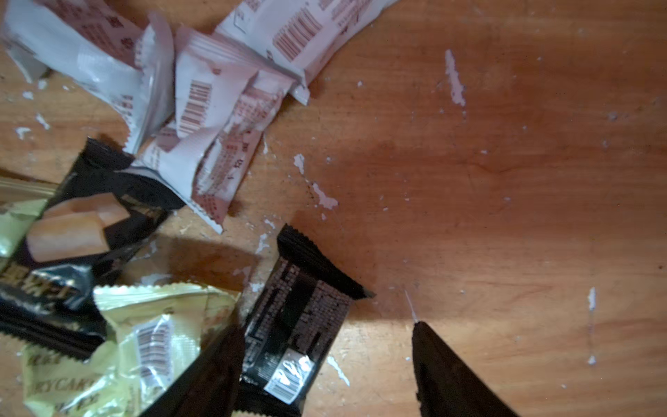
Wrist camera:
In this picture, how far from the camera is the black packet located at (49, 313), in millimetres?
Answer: 92 mm
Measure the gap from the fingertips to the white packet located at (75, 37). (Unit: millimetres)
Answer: 141 mm
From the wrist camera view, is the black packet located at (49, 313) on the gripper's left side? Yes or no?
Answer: Yes
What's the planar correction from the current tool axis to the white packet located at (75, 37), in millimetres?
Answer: Left by 92 mm; up by 100 mm
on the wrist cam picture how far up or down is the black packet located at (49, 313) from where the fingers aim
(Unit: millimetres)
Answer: Up by 10 mm
